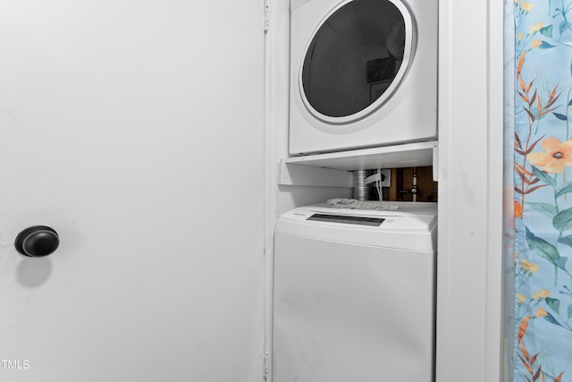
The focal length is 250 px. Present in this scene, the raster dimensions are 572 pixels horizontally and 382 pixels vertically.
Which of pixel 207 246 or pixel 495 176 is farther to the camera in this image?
pixel 207 246

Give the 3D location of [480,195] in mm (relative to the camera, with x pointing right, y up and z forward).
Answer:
(479, -11, 623)

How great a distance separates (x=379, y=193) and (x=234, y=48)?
1.01m

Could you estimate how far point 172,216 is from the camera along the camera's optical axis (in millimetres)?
820

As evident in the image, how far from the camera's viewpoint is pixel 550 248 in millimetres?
557

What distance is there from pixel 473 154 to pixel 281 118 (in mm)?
758

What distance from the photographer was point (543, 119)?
56 cm

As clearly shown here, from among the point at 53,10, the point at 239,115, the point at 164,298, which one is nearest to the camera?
the point at 53,10

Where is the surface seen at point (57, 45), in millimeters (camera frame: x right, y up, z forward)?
(-555, 354, 615)

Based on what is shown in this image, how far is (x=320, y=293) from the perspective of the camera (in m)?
0.94

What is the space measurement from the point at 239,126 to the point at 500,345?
1025 mm

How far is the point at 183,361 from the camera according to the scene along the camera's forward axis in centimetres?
85

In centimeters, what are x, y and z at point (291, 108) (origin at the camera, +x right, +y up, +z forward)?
(3, 37, 115)

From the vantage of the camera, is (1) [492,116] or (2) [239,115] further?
(2) [239,115]

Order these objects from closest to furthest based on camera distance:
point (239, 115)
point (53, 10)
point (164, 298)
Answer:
point (53, 10), point (164, 298), point (239, 115)

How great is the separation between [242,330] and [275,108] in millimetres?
947

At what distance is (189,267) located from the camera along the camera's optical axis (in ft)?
2.82

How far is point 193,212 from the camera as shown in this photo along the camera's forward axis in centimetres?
87

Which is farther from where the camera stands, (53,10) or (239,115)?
(239,115)

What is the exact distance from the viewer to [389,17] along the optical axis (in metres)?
0.86

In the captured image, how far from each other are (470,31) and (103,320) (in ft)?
3.99

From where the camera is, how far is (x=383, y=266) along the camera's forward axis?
790mm

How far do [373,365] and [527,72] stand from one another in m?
0.90
